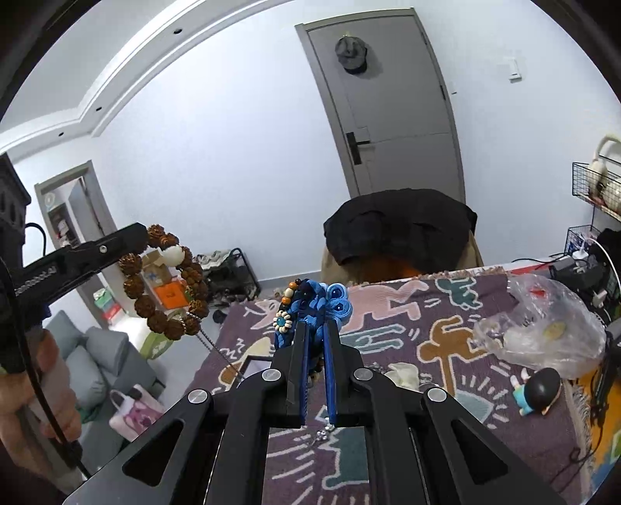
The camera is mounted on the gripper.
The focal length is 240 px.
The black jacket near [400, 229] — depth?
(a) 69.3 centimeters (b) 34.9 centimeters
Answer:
(a) 69.3 centimeters
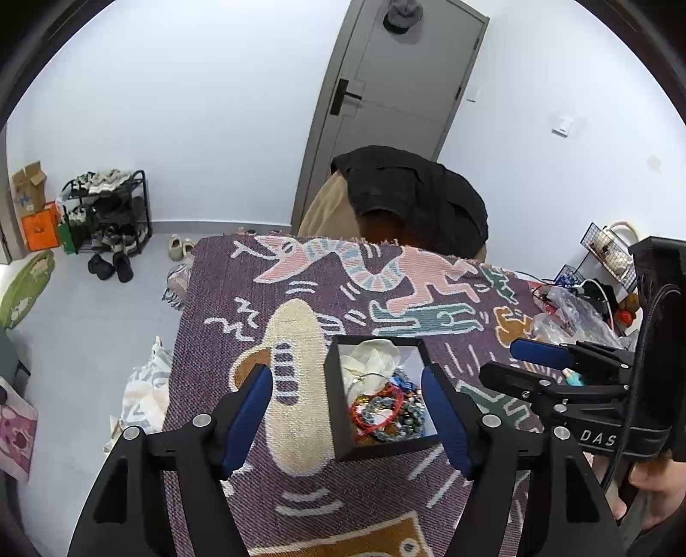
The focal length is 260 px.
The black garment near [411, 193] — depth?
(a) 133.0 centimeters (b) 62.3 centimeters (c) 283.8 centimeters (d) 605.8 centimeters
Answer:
(b) 62.3 centimeters
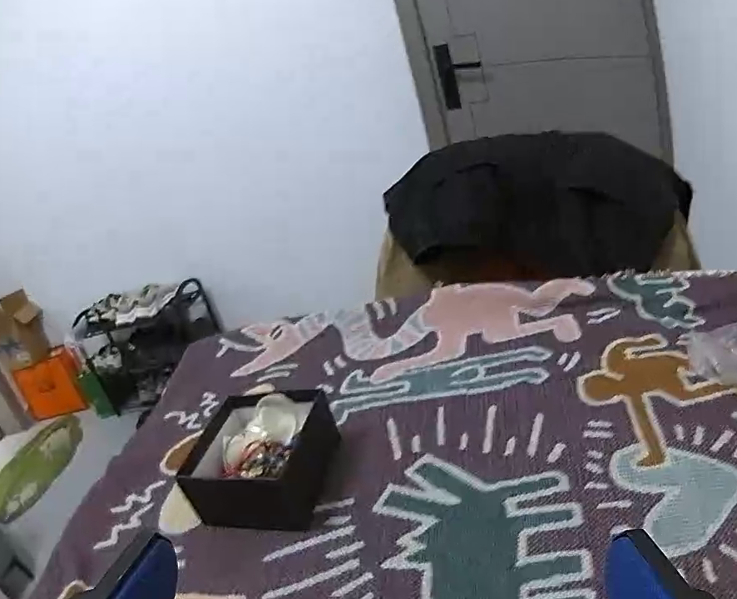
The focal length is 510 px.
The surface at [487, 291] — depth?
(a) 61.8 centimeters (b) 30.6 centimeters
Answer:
(a) 61.8 centimeters
